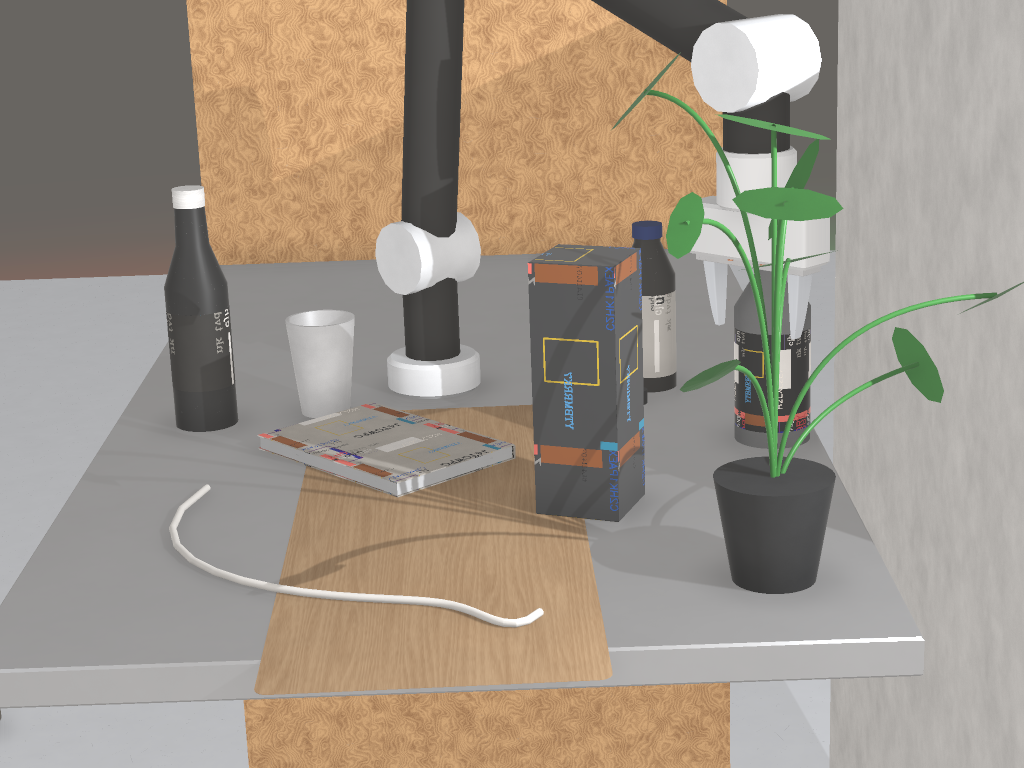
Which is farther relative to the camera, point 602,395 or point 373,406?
point 373,406

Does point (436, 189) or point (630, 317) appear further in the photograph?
point (436, 189)

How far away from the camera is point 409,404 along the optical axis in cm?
191.1

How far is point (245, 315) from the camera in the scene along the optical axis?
228.6cm

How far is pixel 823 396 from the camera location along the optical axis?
464.4cm

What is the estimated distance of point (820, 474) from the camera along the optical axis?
1.421 metres

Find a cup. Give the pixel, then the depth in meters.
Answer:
[322, 359], 1.851 meters

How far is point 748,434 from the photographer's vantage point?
5.721ft

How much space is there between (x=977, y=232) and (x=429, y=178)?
1.714ft

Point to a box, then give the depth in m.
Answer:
(587,380), 1.544 m

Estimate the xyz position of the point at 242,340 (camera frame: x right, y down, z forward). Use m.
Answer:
(-0.304, -0.049, 2.174)

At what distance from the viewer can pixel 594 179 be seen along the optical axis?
2.528 metres

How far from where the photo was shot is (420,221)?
1.889 metres

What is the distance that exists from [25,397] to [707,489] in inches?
139.07

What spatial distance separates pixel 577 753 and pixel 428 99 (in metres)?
1.230

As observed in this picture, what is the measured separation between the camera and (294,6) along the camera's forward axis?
246.3 cm

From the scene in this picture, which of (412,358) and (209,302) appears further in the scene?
(412,358)

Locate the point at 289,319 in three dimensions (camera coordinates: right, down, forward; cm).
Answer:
(-21.7, -6.3, 187.5)

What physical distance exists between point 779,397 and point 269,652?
1.914ft
